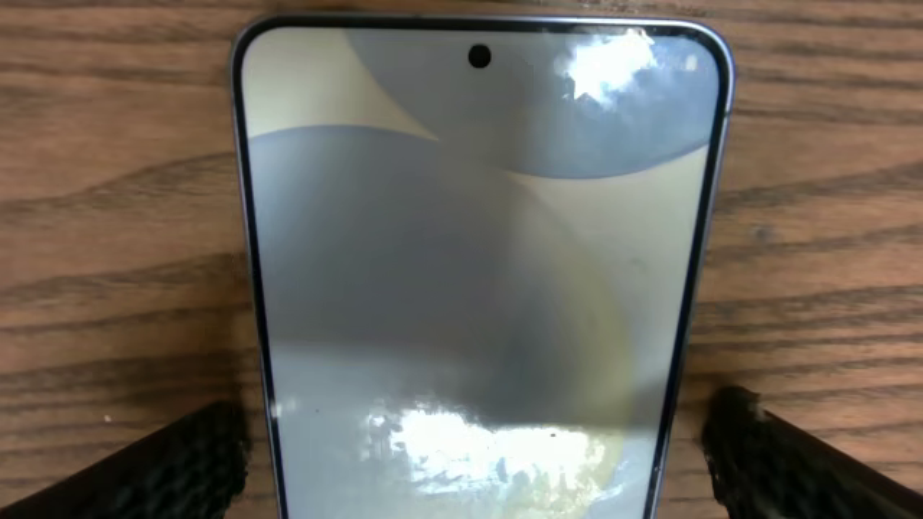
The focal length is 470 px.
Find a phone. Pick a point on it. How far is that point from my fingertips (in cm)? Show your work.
Where the fingertips would meet: pixel (458, 426), depth ≈ 9.5 cm
Phone: pixel (479, 153), depth ≈ 7.6 cm
Forward = object depth − fingertip depth = 7.6 − 9.5 = -1.9 cm
Right of the fingertips ≈ 0.4 cm
Down from the fingertips ≈ -5.1 cm
Straight-line distance = √(forward² + right² + down²) = √((-1.9)² + 0.4² + (-5.1)²) = 5.5 cm
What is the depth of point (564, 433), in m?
0.091
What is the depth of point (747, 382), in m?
0.094
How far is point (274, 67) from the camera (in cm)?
7.1
